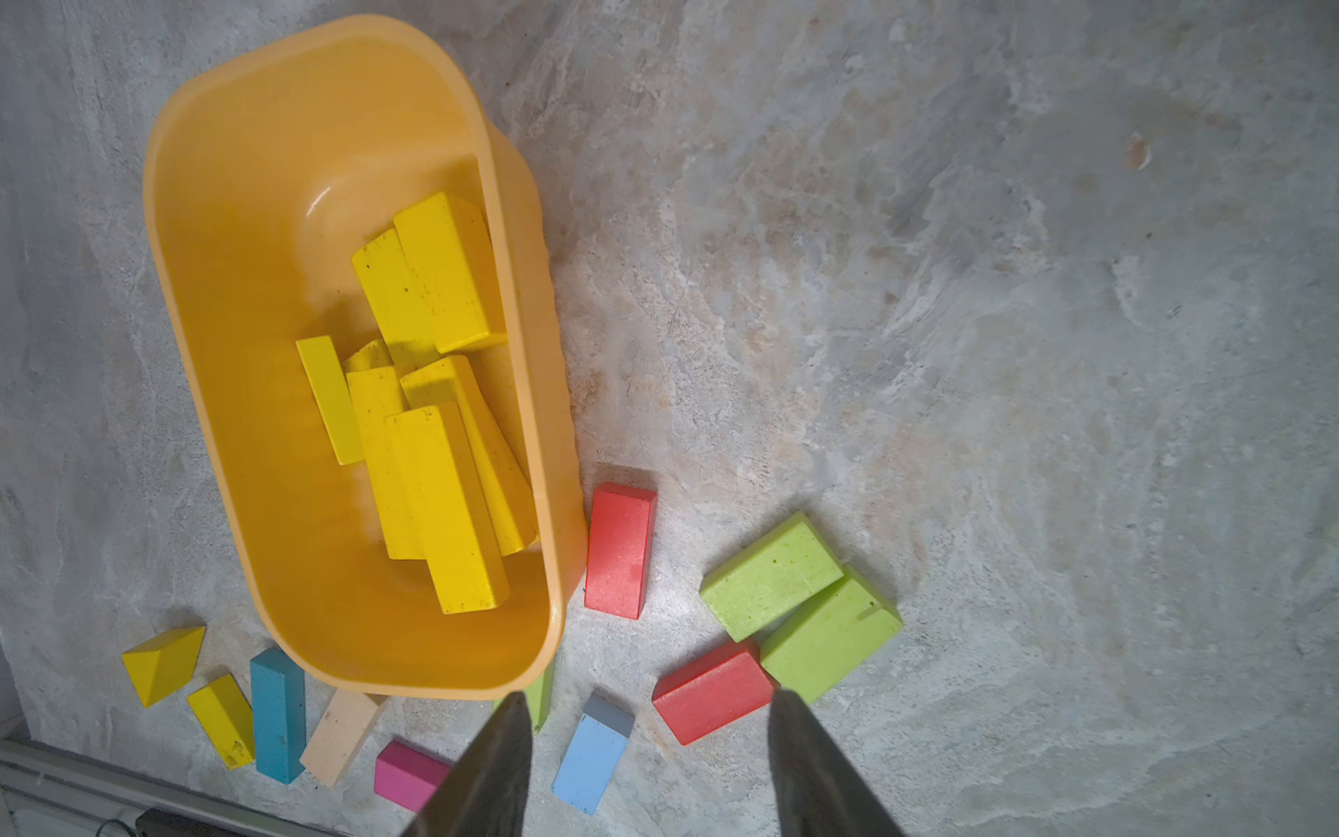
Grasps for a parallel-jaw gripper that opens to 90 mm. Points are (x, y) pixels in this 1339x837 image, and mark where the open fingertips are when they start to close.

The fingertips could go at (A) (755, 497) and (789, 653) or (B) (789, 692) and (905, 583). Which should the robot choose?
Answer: B

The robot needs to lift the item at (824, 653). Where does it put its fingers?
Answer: [[736, 525], [866, 670]]

